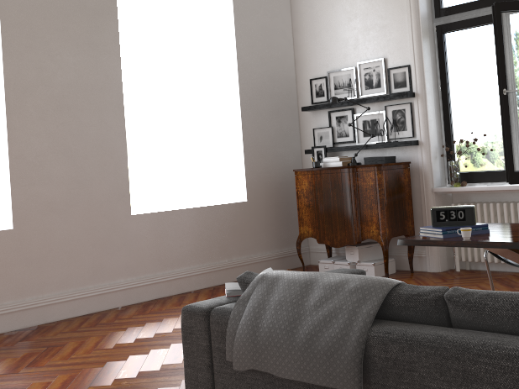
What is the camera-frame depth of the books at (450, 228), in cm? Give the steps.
Edges: (420, 231), (489, 228)
Physical size across the view: about 44.2 cm
Apparent size = sqrt((489 - 420)^2 + (231 - 228)^2) = 69 px
Focal length: about 740 px
Distance = focal length * physical size / apparent size = 740 * 44.2 / 69 = 474.0 cm
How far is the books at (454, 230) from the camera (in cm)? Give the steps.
Edges: (420, 232), (489, 228)
Physical size across the view: about 44.2 cm
Apparent size = sqrt((489 - 420)^2 + (232 - 228)^2) = 69 px
Distance = focal length * physical size / apparent size = 740 * 44.2 / 69 = 474.0 cm
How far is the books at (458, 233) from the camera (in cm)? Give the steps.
Edges: (420, 233), (489, 230)
Physical size across the view: about 44.2 cm
Apparent size = sqrt((489 - 420)^2 + (233 - 230)^2) = 69 px
Distance = focal length * physical size / apparent size = 740 * 44.2 / 69 = 474.0 cm
